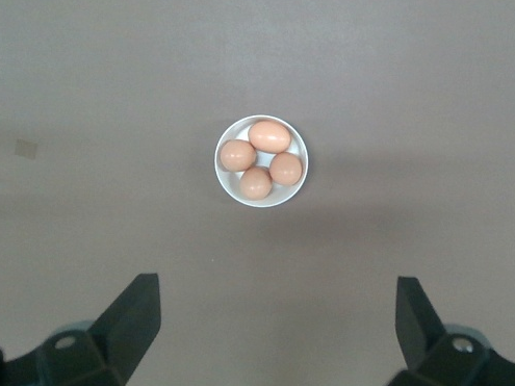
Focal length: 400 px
Someone mistakenly called the bigger of these two the smaller one. Which did they call smaller, the bowl @ [237, 132] or the smooth tan-brown egg @ [286, 169]? Answer: the bowl
Placing ten identical items end to end, which would make the shorter row: ten of the bowl @ [237, 132] or the smooth tan-brown egg @ [286, 169]? Answer: the smooth tan-brown egg
